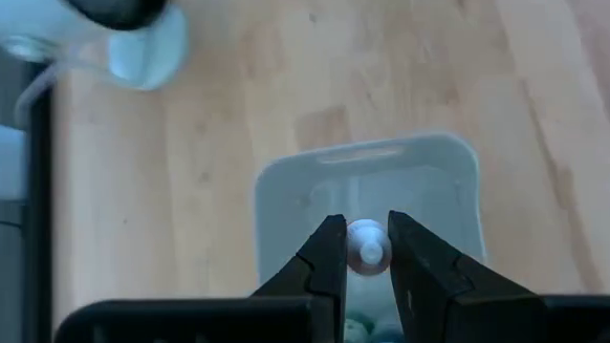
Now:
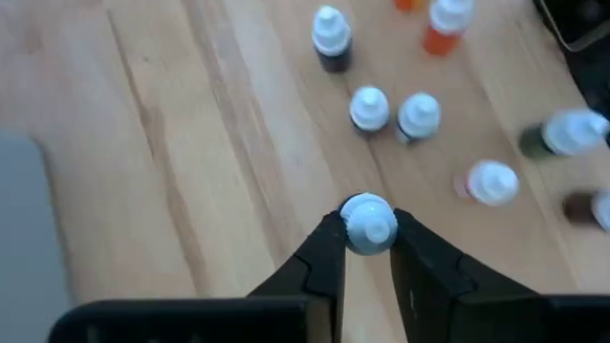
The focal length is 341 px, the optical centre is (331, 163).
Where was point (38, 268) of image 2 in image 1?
hidden
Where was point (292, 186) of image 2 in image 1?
out of view
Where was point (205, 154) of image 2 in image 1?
out of view
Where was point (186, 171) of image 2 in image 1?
[594, 227]
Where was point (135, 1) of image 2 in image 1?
[550, 74]
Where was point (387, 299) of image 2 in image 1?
out of view
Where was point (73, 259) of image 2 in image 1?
hidden
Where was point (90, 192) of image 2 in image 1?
[497, 226]
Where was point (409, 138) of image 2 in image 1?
out of view
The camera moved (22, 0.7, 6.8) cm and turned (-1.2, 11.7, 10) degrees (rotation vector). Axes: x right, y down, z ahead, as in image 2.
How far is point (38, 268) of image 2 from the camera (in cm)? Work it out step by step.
In image 1: hidden, so can't triangulate
Depth ≈ 18.3 cm
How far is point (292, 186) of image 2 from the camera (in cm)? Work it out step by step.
In image 1: out of view, so can't triangulate
Depth ≈ 18.9 cm
